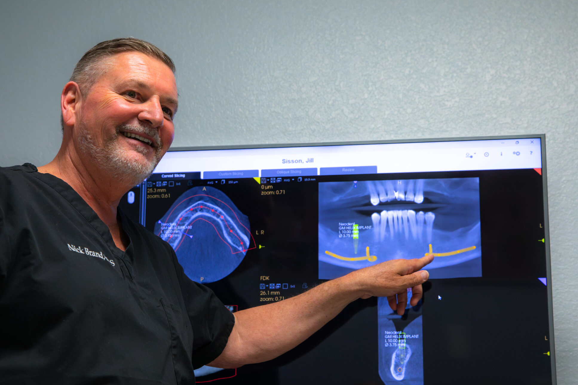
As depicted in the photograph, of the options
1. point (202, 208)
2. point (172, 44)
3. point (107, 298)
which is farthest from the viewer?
point (172, 44)

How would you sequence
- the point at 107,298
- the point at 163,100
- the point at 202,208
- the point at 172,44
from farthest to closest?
the point at 172,44 > the point at 202,208 > the point at 163,100 > the point at 107,298

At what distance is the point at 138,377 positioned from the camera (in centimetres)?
117

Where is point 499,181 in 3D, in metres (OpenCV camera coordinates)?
(0.61, -0.03, 1.64)

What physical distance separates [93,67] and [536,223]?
4.14ft

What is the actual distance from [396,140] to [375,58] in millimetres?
413

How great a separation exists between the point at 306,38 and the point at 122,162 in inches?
37.8

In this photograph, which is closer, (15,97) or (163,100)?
(163,100)

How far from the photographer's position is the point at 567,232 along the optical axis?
1768mm

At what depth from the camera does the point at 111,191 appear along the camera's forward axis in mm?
1436

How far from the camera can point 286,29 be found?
2.08 m

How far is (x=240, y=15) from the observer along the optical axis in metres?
2.13

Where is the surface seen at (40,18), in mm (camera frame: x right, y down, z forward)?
(-978, -687, 2272)

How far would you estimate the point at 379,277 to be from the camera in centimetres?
153

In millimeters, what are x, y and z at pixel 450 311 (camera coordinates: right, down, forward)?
(456, 336, 1602)

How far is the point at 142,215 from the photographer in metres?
1.83

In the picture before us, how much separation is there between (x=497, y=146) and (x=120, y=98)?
1.05 metres

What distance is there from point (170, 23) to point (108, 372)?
1451 millimetres

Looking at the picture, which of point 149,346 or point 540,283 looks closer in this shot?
point 149,346

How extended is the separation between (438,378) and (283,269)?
21.1 inches

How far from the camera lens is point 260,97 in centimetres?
206

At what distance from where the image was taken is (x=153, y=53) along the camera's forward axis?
4.99 ft
